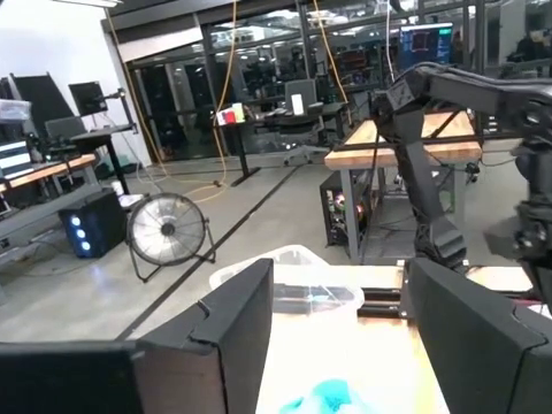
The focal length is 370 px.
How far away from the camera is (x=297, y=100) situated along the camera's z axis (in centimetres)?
449.4

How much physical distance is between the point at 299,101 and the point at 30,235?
10.123 feet

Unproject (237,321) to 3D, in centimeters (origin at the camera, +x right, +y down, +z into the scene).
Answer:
(-0.7, 2.1, 6.9)

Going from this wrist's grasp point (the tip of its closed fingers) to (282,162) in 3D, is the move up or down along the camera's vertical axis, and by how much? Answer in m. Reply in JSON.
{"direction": "up", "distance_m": 0.640}

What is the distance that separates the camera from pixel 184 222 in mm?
2991

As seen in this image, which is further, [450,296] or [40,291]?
[40,291]

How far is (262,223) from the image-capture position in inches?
134.42

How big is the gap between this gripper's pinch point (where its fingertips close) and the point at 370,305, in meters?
0.670

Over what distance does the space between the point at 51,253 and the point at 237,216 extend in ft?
6.002

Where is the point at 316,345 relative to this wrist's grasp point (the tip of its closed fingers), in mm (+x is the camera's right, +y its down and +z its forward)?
(39, 181, 426)

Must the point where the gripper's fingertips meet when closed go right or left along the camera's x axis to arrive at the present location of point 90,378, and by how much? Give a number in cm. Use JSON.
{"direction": "left", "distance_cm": 3.9}

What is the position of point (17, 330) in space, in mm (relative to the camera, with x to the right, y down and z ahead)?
(-1683, 812, 2590)

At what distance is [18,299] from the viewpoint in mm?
3003

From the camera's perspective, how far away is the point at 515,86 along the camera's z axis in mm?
400

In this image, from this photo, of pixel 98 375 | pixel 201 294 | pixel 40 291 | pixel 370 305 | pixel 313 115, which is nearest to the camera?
pixel 98 375

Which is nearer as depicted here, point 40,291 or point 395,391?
point 395,391

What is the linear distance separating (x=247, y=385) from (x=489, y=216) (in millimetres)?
3042

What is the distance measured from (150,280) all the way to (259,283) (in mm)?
3019

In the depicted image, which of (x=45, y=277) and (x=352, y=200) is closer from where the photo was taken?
(x=352, y=200)

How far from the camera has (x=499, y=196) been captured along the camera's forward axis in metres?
2.963

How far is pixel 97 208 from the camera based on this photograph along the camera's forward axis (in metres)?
3.501

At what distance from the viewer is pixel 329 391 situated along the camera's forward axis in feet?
1.580

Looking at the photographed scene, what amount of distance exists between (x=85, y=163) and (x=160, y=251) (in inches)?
52.51

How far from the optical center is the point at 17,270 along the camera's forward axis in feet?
11.638

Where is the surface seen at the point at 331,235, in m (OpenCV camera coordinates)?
(0.408, 0.204, 2.671)

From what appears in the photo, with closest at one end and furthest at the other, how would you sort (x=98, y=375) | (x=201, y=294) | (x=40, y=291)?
1. (x=98, y=375)
2. (x=201, y=294)
3. (x=40, y=291)

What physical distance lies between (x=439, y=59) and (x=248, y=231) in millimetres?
2359
